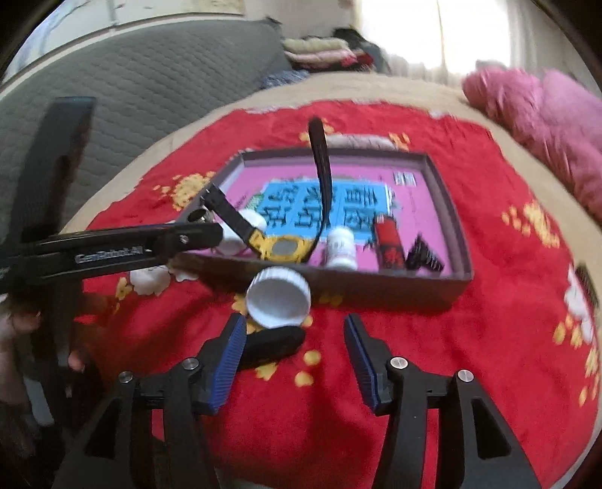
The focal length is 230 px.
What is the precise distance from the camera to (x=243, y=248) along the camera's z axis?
0.763ft

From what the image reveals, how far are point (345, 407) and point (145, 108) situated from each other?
0.985 meters

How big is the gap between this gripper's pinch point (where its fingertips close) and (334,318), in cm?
6.5

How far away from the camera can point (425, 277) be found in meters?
0.150

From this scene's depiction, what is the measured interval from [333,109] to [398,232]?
0.505 metres

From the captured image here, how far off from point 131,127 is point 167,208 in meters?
0.556

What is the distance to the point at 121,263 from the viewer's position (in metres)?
0.086

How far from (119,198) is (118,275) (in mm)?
291

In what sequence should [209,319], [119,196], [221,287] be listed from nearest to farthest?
[209,319], [221,287], [119,196]

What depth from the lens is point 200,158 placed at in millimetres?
439

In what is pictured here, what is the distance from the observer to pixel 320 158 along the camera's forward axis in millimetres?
130

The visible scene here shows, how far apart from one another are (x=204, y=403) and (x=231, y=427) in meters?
0.104

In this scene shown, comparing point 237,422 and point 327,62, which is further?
point 327,62

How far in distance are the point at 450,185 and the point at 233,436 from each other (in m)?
0.387

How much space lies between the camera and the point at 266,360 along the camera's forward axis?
6.36 inches

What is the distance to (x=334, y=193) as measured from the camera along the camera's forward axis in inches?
11.05

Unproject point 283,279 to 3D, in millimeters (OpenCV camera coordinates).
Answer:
(-9, 15, 165)

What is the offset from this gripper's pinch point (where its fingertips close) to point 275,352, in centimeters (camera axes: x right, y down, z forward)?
(-1.6, 3.0, 2.4)

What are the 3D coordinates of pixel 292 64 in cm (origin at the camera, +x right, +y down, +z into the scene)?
(-3.4, -157.1, 139.7)

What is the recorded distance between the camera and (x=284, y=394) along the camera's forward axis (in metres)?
0.145

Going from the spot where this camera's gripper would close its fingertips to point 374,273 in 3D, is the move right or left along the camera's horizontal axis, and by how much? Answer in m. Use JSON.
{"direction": "right", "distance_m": 0.055}

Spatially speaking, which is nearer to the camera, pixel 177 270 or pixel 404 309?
pixel 404 309

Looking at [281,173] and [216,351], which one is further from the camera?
[281,173]

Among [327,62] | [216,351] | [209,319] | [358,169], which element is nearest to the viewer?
[216,351]

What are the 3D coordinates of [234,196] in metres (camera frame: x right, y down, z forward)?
(-0.089, -0.088, 0.317)

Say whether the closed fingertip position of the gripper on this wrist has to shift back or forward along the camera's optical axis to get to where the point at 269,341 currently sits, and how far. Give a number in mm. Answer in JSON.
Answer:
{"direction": "forward", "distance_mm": 22}

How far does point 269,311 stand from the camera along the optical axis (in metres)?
0.179
